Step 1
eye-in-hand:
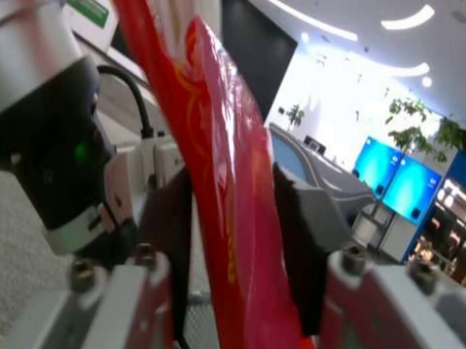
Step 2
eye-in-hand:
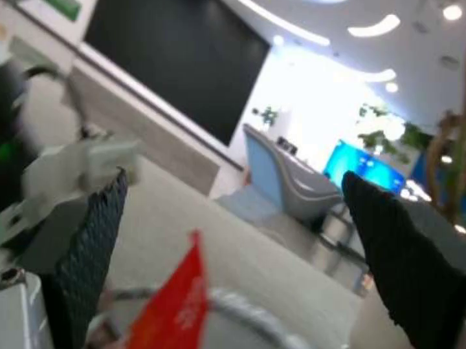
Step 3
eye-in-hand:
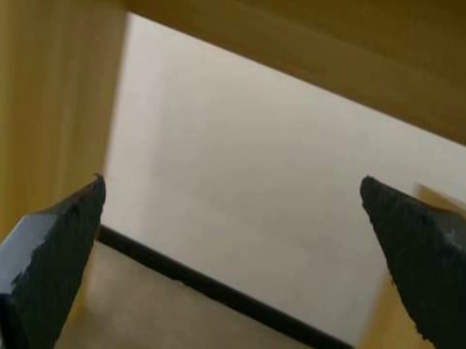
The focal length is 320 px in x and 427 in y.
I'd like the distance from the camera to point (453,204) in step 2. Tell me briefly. Roughly 146.7 centimeters.
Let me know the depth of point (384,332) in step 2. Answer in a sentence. Its depth is about 141.6 centimeters.
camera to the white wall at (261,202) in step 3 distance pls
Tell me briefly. Approximately 98.6 centimeters.
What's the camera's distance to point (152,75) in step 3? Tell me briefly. Depth: 99.0 centimeters.
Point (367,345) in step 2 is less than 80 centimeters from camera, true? no
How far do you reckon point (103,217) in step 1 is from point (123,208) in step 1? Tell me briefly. approx 1.0 centimeters
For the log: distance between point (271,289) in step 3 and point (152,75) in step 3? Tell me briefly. Somewhere around 63.9 centimeters.
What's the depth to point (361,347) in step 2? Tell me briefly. Close to 150.2 centimeters.
